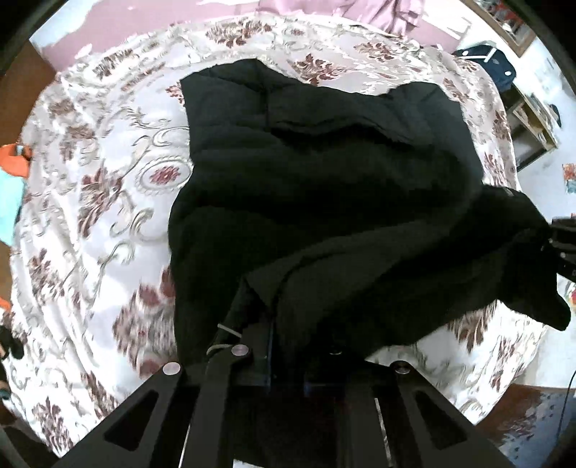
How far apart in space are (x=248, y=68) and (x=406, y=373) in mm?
384

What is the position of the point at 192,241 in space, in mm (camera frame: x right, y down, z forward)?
(-86, -8, 195)

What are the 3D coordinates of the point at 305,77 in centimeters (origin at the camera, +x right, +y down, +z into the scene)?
(5.0, -42.0, 41.6)

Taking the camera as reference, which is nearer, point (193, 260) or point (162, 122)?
point (193, 260)

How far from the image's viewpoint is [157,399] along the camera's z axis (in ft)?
0.16

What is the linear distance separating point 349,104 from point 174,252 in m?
0.29

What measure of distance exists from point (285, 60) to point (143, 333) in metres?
0.60

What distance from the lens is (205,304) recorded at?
0.17m

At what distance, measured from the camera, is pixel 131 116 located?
0.26 m

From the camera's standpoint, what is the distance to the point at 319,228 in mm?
231

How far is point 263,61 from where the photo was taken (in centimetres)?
34.1

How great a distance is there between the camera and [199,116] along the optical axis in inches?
9.56

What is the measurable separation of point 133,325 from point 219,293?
117 millimetres

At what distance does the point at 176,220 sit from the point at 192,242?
0.04m

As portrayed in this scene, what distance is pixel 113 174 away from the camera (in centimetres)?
25.5

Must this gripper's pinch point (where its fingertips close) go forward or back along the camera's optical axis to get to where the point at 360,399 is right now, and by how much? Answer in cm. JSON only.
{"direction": "back", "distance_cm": 7.8}

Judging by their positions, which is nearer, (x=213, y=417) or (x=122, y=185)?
(x=213, y=417)

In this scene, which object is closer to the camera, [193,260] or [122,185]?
[193,260]

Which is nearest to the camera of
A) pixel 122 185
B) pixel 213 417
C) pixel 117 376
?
pixel 213 417

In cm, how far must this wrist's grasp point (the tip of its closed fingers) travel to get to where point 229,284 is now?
7.0

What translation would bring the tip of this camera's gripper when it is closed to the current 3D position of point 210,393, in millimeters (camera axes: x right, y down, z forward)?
(-22, 8, -77)

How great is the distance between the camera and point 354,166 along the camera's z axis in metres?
0.23

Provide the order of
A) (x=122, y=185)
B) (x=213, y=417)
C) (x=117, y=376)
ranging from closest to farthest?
(x=213, y=417)
(x=117, y=376)
(x=122, y=185)

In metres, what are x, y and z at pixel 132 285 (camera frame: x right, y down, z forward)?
(-0.168, 0.039, 0.201)

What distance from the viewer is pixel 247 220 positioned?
214 mm

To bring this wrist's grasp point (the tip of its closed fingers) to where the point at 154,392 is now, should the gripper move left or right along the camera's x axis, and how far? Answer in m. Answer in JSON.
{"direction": "left", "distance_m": 0.042}

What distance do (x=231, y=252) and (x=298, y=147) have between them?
15.4 centimetres
